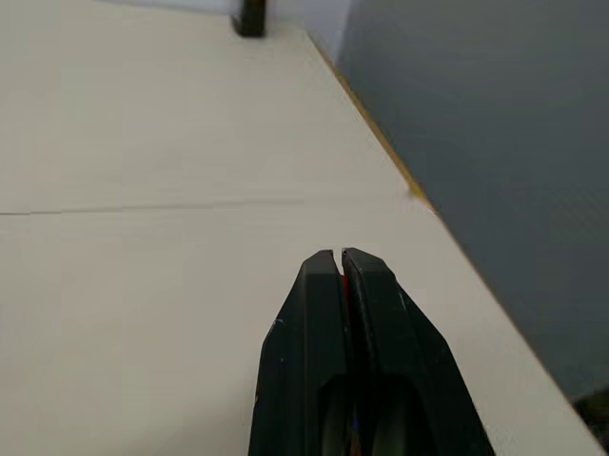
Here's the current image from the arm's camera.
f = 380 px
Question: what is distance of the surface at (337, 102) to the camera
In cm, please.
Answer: 41.2

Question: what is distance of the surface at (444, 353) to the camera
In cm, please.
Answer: 6.4

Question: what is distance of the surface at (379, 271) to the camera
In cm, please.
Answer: 7.8

